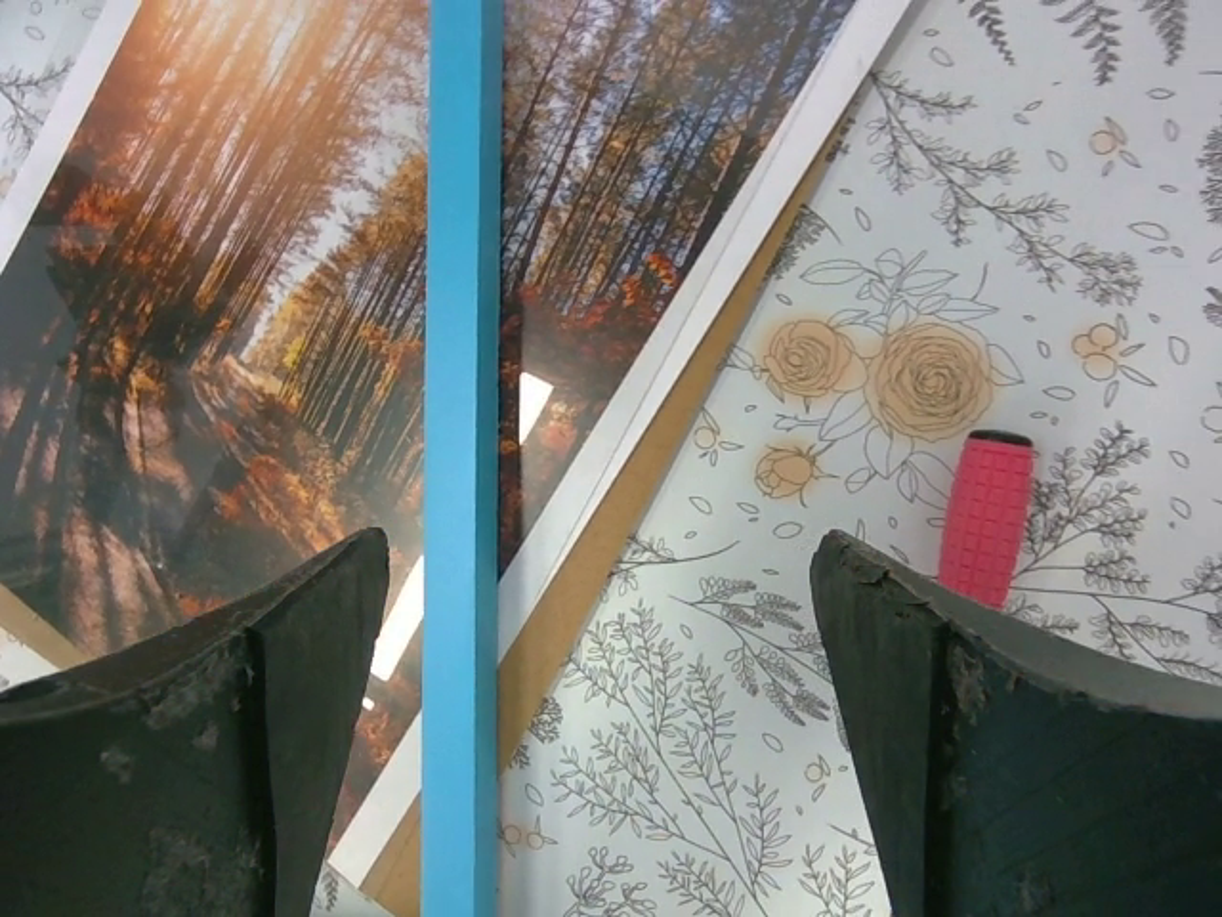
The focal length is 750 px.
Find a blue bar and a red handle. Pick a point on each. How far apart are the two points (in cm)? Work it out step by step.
Blue bar: pixel (461, 849), depth ≈ 25.2 cm
Red handle: pixel (990, 495), depth ≈ 22.2 cm
Gap in the image plane ≈ 20.4 cm
Depth gap = 25.2 - 22.2 = 3.0 cm
Distance = √(gap in the image plane² + depth gap²) = √(20.4² + 3.0²) = 20.6 cm
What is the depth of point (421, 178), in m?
0.283
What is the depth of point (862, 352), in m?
0.252
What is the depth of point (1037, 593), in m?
0.239
